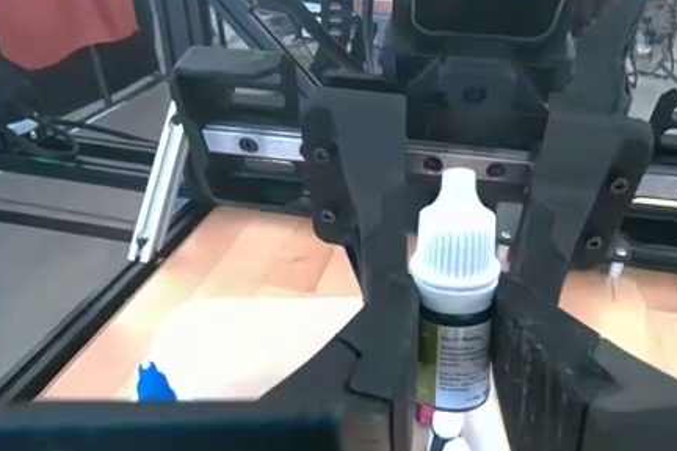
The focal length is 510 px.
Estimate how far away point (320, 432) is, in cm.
3.6
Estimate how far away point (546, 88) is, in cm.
15.8
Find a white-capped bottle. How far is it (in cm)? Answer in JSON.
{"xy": [453, 262], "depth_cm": 9.1}
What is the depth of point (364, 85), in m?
0.15
